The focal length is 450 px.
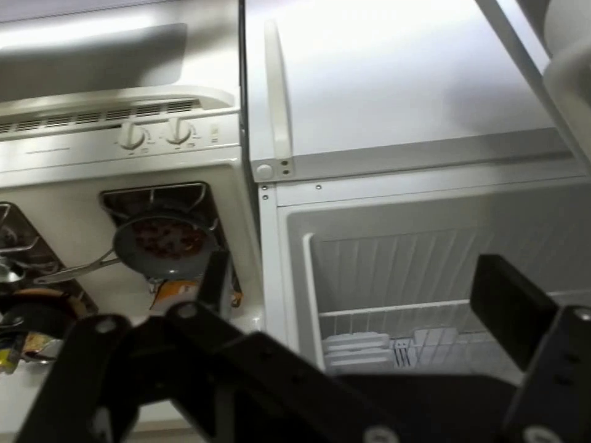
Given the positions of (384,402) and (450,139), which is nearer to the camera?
(384,402)

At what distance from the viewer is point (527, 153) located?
2.305ft

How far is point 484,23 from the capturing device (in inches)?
34.58

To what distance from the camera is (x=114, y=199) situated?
0.862 metres

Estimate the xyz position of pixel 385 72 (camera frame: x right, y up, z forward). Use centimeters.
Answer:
(15.5, 25.9, 79.5)

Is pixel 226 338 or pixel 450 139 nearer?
pixel 226 338

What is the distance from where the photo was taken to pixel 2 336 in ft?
3.217

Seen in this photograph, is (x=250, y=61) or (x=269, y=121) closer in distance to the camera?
(x=269, y=121)

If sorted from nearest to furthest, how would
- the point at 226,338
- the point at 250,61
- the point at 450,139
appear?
the point at 226,338
the point at 450,139
the point at 250,61

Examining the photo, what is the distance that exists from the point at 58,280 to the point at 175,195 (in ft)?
1.184

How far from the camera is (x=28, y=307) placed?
1.004m

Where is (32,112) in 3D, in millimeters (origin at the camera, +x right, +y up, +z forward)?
(-533, 222, 886)

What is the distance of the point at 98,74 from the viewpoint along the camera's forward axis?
3.299 ft

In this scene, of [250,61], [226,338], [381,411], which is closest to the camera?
[381,411]

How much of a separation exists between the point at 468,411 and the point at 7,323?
1162 mm

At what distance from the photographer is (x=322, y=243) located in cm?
76.3

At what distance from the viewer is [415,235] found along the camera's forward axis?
75.9 cm

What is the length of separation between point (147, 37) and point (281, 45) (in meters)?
0.430

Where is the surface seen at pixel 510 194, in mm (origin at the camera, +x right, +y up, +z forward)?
(320, 41, 697)

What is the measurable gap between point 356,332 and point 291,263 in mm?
361

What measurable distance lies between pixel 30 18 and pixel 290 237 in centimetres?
110.0

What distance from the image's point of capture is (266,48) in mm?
857

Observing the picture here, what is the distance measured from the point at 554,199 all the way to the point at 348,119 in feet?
1.093
